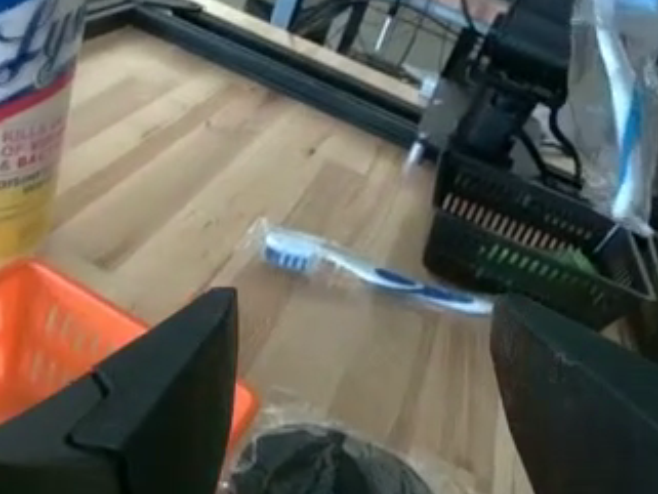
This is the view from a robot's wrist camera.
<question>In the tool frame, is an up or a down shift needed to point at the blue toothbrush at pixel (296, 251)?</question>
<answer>Down.</answer>
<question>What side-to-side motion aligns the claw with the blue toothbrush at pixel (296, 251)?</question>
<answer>0.018 meters to the left.</answer>
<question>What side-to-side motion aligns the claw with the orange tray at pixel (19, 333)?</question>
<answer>0.127 meters to the left.</answer>
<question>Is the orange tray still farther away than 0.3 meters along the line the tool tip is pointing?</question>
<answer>No.</answer>
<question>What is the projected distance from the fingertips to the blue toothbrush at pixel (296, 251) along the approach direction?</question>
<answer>0.279 meters.</answer>
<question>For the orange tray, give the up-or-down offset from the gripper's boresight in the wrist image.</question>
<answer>0.080 meters down.</answer>
